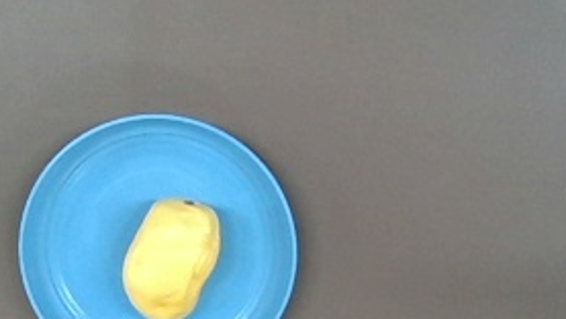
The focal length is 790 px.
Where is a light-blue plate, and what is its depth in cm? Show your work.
Position in the image: (92, 197)
Edges: (19, 250), (297, 250)
Apparent span = 297 - 19 = 278 px
Actual span ≈ 20.0 cm
Distance = focal length × actual span / apparent span = 790 × 20.0 / 278 = 56.8 cm
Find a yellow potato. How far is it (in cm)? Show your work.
Position in the image: (174, 252)
Edges: (144, 316), (197, 203)
Apparent span = √((197 - 144)² + (316 - 203)²) = 125 px
Actual span ≈ 8.7 cm
Distance = focal length × actual span / apparent span = 790 × 8.7 / 125 = 55.0 cm
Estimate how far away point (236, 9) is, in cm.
55.2
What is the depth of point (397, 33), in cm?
55.3
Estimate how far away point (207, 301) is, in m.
0.587
